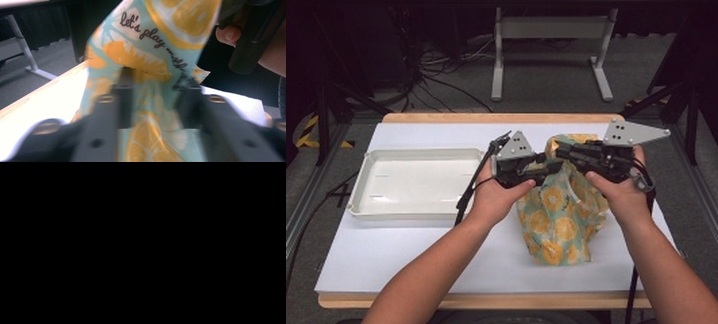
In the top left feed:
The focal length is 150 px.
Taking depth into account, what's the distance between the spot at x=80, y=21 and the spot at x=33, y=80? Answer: About 793 mm.
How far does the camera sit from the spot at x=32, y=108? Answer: About 335 mm.
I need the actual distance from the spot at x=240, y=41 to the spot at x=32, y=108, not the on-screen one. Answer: About 412 mm.
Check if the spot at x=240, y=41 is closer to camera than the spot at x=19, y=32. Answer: Yes.
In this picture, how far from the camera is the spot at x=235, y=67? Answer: About 153 mm.
